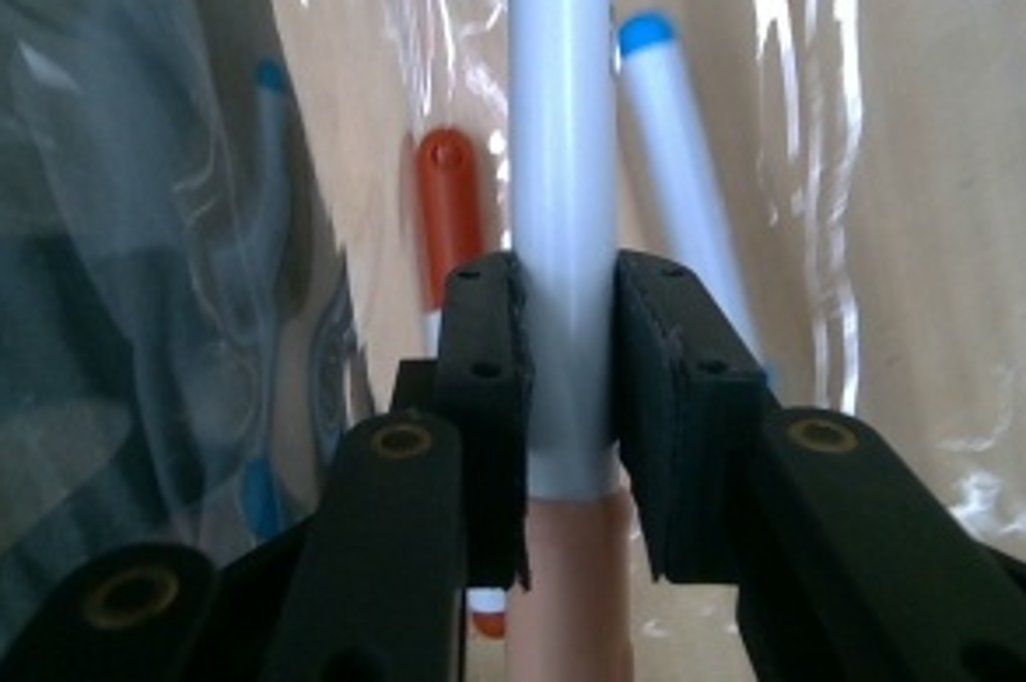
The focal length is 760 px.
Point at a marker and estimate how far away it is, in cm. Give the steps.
Position in the image: (569, 617)
Edges: (520, 262), (614, 262)
Size in pixels = 614 − 520 = 94 px
Real size ≈ 1.4 cm
Depth = focal length × real size / size in pixels = 760 × 1.4 / 94 = 11.3 cm
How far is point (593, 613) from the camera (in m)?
0.11
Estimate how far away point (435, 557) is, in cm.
5.8
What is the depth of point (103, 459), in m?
0.24
